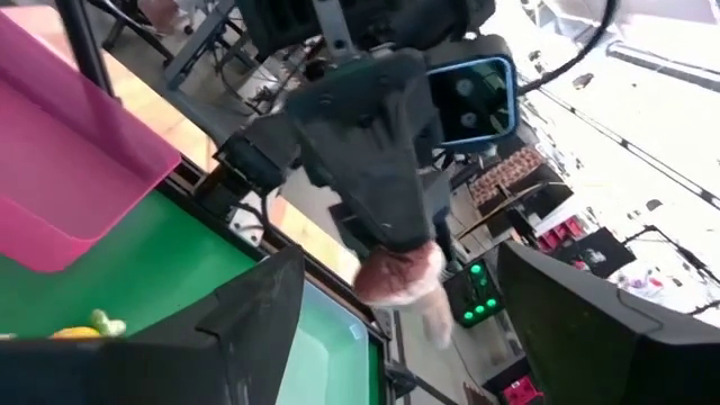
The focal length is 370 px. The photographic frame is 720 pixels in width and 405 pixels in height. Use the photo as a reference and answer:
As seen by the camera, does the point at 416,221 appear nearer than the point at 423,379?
Yes

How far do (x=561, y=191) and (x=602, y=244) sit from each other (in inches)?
24.67

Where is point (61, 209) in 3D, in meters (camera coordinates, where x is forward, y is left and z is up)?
(0.369, 0.303, -0.006)

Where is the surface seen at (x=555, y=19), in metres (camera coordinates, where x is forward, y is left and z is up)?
(4.201, -2.269, 2.131)

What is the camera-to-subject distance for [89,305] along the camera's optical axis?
1.099 feet

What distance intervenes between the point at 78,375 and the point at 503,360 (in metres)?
3.845

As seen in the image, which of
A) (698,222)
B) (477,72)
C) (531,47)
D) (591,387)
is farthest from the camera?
(531,47)

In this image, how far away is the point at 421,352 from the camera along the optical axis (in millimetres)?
2494

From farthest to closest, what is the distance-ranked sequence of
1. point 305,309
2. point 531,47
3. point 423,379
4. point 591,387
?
point 531,47 > point 423,379 > point 305,309 > point 591,387

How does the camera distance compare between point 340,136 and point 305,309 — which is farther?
point 305,309

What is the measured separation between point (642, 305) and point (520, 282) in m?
0.028

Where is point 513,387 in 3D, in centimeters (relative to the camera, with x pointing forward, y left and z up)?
(289.4, -122.9, -146.4)

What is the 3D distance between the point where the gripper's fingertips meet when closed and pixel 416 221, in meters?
0.023

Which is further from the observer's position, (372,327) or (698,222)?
(698,222)

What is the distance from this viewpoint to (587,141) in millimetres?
3973

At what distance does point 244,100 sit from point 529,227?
2.852 meters

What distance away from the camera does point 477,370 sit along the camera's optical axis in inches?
118.49

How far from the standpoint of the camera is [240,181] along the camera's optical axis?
19.01 inches

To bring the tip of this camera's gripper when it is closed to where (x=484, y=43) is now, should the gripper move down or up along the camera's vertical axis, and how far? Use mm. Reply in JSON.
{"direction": "up", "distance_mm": 99}

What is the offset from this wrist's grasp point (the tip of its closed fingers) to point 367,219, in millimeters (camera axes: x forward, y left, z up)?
(22, 8, 13)

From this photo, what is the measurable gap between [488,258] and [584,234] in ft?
2.939

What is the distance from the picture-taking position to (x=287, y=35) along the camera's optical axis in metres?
0.160

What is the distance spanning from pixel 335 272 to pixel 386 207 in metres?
0.564

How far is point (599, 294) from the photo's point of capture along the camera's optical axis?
7.1 cm

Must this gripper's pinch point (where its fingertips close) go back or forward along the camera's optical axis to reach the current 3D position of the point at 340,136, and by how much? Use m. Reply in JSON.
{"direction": "forward", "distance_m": 0.037}

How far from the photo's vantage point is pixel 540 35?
4.259 metres

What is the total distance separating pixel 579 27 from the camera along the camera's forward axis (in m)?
4.137
